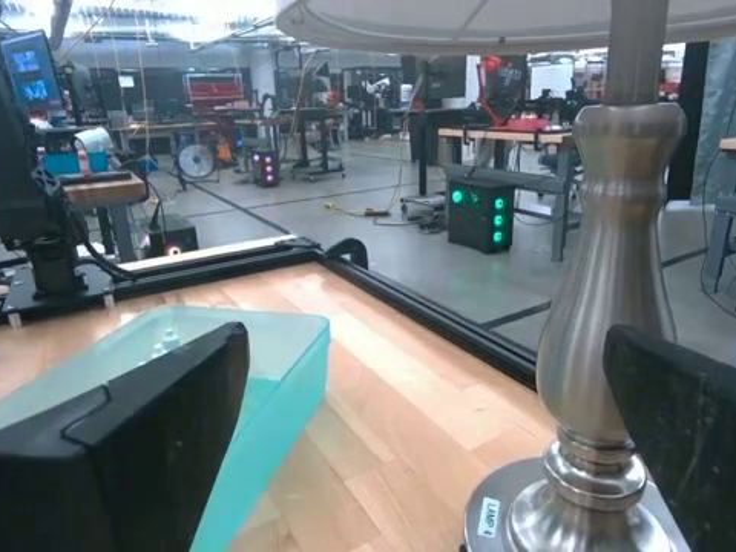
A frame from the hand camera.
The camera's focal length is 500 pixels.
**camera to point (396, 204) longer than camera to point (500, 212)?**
Yep

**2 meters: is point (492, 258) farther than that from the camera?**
Yep

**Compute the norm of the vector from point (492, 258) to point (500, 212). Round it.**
0.4 meters

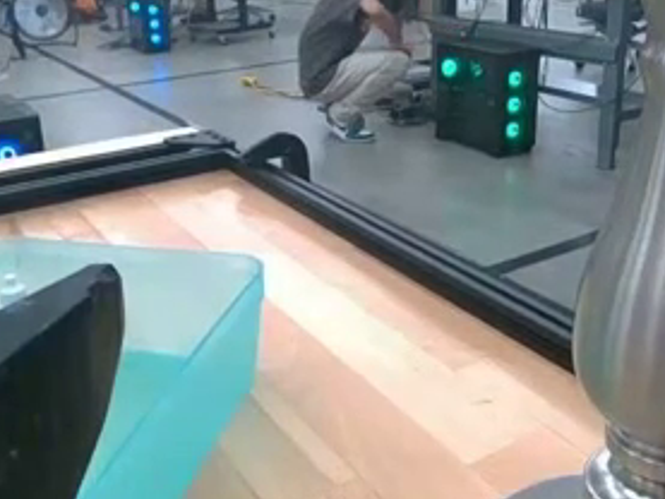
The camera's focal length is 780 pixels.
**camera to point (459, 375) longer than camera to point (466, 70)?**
Nope

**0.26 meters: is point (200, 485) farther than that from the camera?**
Yep

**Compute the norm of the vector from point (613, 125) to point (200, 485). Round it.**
3.6 meters

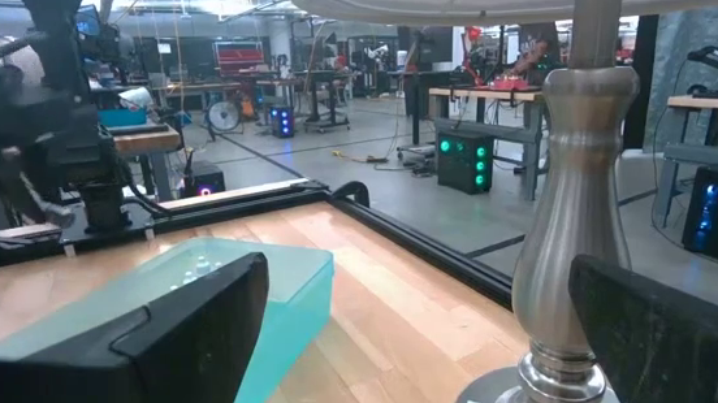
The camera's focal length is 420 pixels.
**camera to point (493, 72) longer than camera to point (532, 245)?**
Yep

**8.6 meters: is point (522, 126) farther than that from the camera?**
Nope

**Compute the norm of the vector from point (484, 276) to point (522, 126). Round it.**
3.5 meters

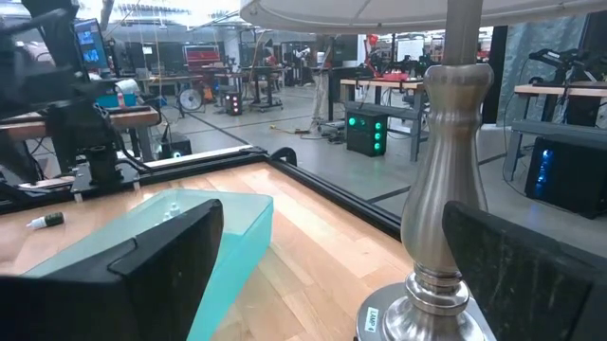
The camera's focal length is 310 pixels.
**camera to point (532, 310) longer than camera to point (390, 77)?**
Nope

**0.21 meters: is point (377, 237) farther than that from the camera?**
Yep

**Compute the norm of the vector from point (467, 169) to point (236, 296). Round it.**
0.3 meters

